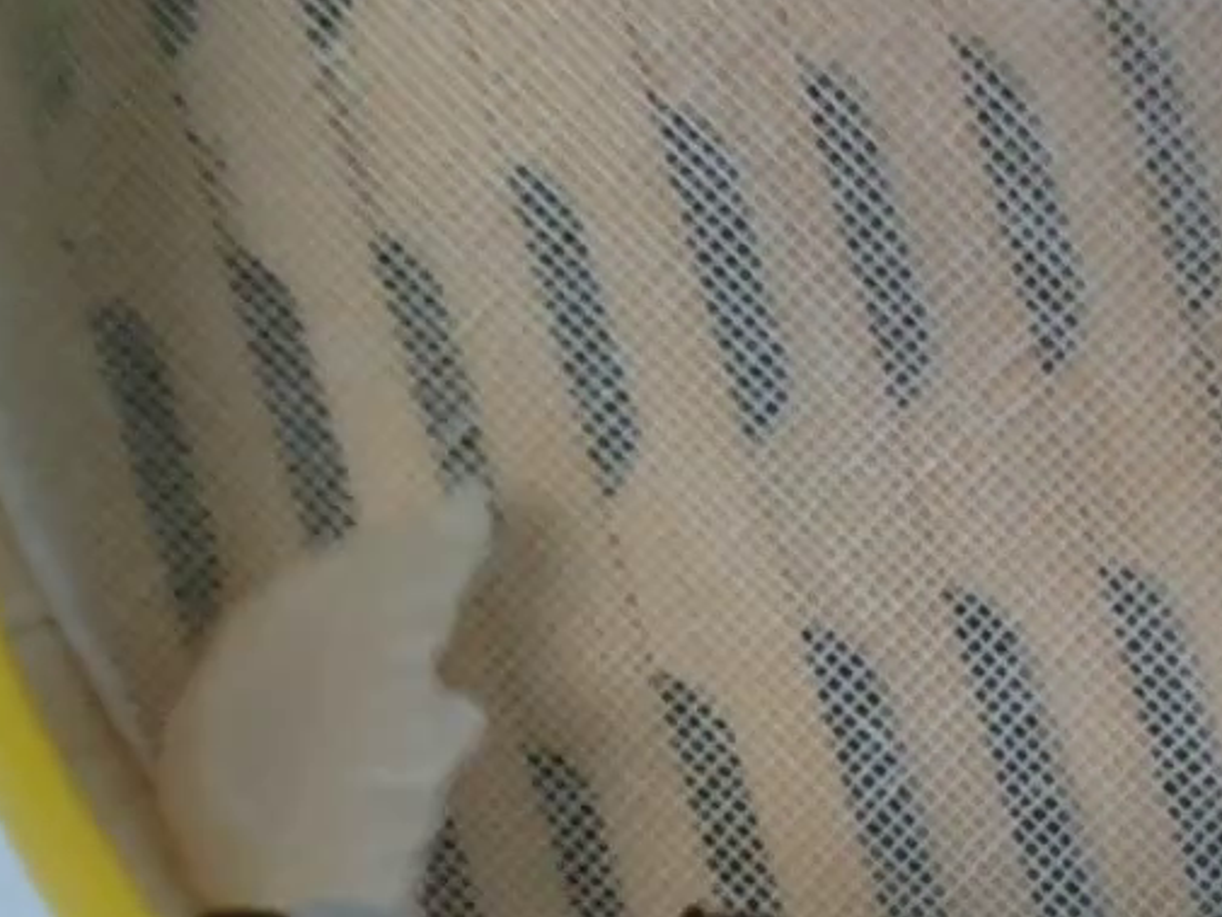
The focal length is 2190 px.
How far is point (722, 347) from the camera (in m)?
0.195
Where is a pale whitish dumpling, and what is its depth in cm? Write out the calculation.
Position in the image: (320, 734)
Edge pixels: (184, 690), (474, 704)
Size in the image = √((474 - 184)² + (704 - 690)²) = 290 px
Physical size ≈ 2.5 cm
Depth = focal length × physical size / size in the image = 2190 × 2.5 / 290 = 18.9 cm
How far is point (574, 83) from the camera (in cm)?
19.3
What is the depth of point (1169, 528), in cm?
19.6
